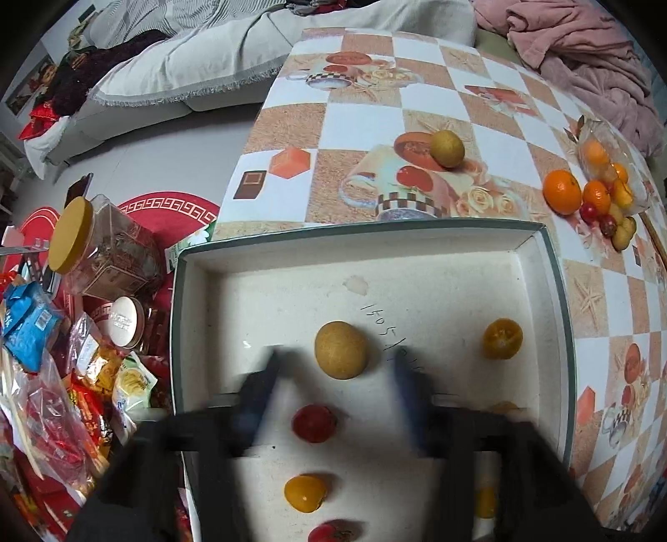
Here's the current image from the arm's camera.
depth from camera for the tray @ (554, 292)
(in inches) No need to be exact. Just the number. 4
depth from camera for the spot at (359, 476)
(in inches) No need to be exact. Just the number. 4
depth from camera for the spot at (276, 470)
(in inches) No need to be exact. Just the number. 4
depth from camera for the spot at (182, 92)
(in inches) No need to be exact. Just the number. 24
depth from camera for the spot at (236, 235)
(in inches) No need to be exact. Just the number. 6
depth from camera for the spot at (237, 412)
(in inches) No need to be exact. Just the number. 3
